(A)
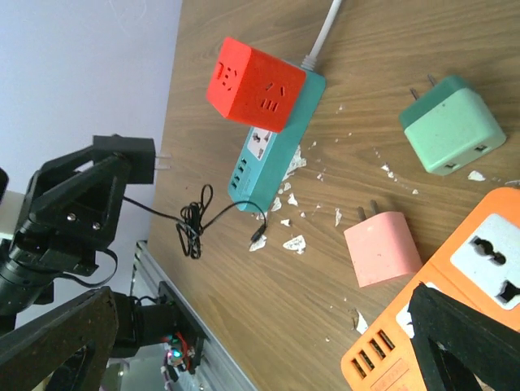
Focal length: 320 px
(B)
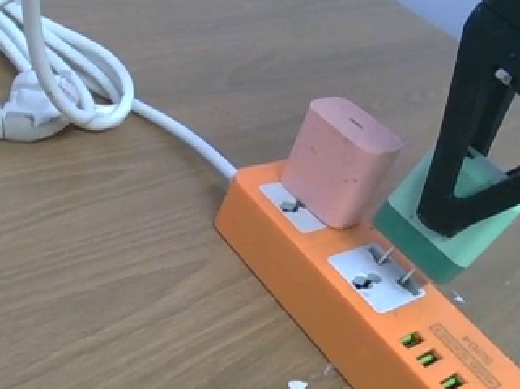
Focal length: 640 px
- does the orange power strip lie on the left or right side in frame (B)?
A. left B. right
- B
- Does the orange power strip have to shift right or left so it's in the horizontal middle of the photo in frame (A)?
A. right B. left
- B
